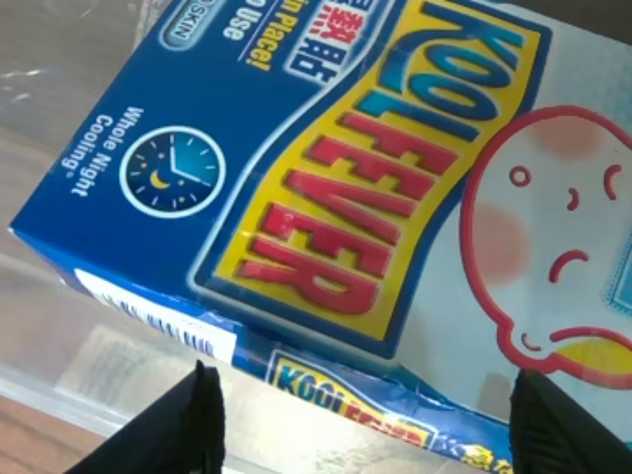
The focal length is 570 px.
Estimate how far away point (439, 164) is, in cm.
13.1
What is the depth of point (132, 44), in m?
0.185
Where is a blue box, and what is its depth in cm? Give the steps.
Pixel: (413, 195)
Edge pixels: (436, 452), (584, 31)
Size in pixels = √((584 − 436)² + (452 − 31)²) = 446 px
Actual size ≈ 11.0 cm
Depth = focal length × actual size ÷ size in pixels = 570 × 11.0 ÷ 446 = 14.1 cm
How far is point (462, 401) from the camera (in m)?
0.112
